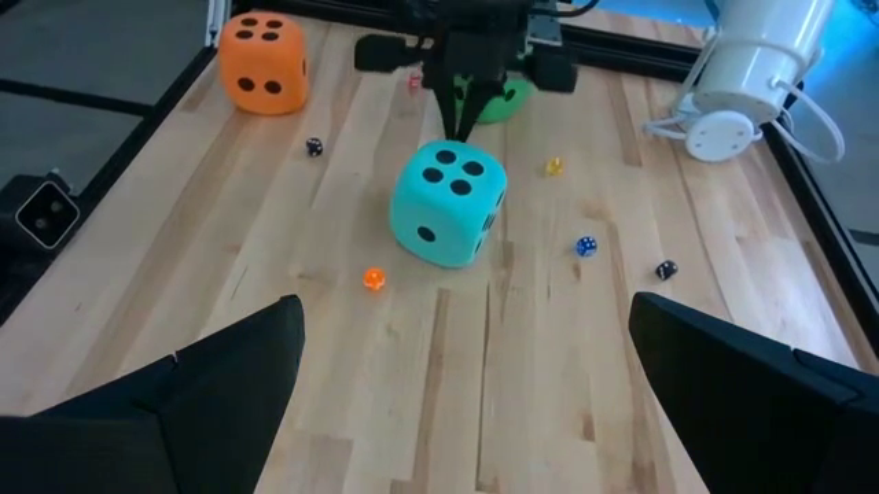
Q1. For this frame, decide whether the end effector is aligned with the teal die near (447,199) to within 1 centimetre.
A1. no

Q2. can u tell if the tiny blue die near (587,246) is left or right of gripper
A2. right

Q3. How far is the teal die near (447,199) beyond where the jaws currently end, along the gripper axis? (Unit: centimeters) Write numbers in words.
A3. twenty-four centimetres

